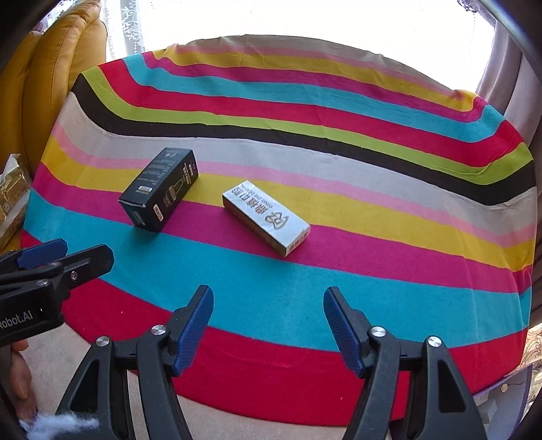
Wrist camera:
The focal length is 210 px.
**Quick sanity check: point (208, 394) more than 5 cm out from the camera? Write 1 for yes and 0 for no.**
1

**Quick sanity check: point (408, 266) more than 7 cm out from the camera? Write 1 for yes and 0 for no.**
1

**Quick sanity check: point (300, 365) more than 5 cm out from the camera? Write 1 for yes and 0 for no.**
1

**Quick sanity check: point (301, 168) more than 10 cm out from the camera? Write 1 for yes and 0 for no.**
1

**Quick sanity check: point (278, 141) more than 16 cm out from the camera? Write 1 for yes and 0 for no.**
1

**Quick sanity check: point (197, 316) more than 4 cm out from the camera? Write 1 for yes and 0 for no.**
1

